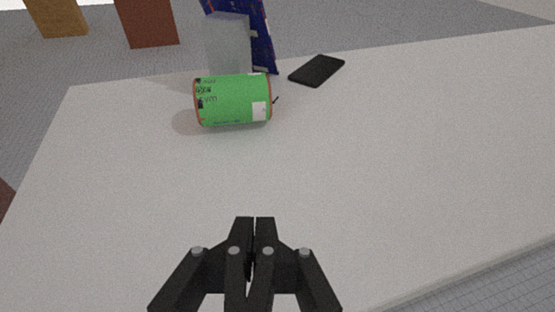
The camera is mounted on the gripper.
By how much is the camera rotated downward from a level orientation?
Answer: 43°
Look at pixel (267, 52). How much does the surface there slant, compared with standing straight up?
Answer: 27°
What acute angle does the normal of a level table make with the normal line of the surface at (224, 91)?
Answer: 40°
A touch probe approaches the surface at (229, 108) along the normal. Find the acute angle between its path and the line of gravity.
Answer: 79°
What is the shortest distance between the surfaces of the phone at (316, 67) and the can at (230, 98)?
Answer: 10.5 cm
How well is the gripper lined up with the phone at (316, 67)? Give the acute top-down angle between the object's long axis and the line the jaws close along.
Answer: 56°
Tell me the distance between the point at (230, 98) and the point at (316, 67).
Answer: 26.8 cm
